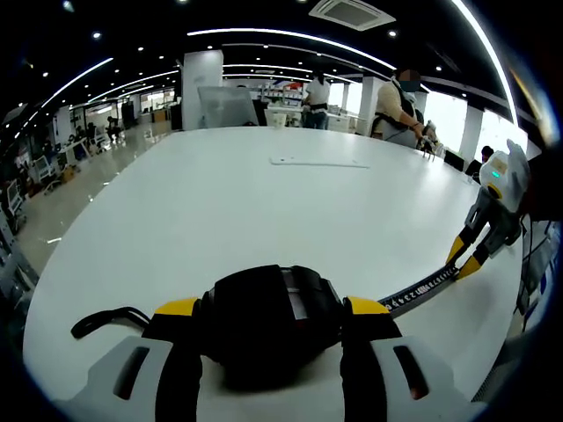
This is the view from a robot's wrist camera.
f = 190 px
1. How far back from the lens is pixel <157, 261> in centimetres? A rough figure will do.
19
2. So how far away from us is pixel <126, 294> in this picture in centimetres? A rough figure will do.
14
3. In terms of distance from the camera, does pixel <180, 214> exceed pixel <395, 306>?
Yes.
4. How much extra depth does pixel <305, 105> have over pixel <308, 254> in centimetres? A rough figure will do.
220
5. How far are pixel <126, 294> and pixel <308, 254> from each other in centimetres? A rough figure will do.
22
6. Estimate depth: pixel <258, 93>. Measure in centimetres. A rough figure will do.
487
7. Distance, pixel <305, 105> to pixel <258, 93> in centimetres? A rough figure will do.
338
